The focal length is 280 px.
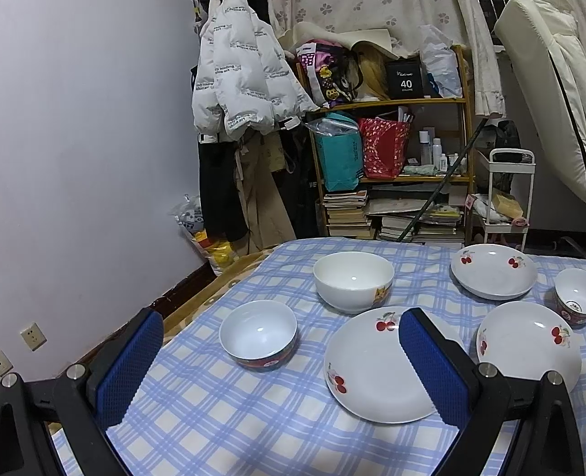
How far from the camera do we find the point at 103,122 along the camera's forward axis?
2.916 ft

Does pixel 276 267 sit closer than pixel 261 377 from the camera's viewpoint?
No

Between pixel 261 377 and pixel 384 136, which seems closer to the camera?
pixel 261 377

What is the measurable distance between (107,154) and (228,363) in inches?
39.73

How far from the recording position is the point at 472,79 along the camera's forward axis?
78.7 centimetres

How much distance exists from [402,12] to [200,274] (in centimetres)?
165.6

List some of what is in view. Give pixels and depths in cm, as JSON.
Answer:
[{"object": "plate", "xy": [376, 370], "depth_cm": 32.8}, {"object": "purple wall", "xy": [58, 161], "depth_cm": 75.1}, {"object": "large bowl", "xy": [353, 281], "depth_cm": 48.9}, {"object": "red-rimmed bowl", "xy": [258, 334], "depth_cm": 41.4}]

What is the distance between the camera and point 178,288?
1282 millimetres

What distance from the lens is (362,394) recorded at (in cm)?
30.0

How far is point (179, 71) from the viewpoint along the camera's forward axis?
115.8cm

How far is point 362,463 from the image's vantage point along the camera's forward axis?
0.708 ft

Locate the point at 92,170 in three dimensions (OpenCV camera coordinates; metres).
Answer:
(-0.794, -0.264, 0.885)

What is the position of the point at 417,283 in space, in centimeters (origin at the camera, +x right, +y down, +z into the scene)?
(22.7, 8.4, 47.4)

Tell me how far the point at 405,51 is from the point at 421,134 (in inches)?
17.20

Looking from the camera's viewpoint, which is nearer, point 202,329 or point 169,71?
point 202,329

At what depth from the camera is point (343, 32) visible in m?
1.10

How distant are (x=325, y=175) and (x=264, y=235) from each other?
408mm

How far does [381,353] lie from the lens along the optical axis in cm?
35.1
